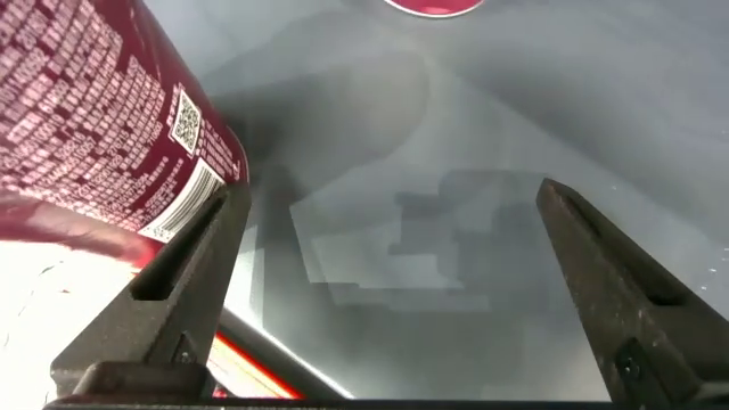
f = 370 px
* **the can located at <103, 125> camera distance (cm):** 8
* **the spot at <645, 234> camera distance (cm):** 16
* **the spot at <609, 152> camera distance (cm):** 16
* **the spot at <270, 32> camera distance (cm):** 17
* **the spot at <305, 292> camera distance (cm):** 14
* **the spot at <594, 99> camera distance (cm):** 17
